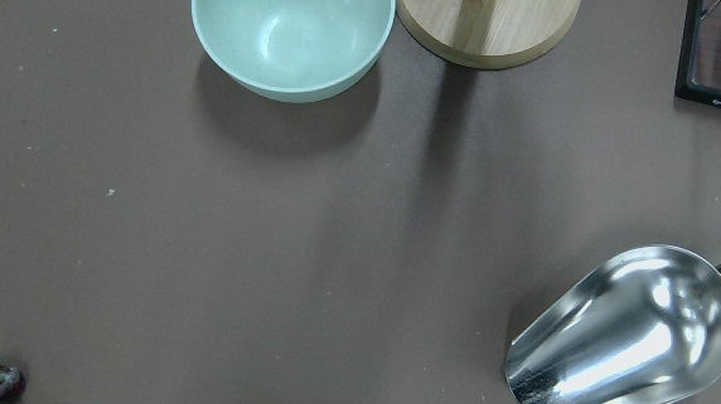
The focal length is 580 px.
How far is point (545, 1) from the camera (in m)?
0.45
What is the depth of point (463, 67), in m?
0.44
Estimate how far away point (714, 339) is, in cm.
36.7
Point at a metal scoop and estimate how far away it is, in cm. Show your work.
Pixel: (624, 341)
Edges: (639, 248), (688, 396)
Size in pixels = √((688 − 639)² + (396 − 248)²) = 156 px
Real size ≈ 9.7 cm
Distance = focal length × real size ÷ size in pixels = 580 × 9.7 ÷ 156 = 36.1 cm
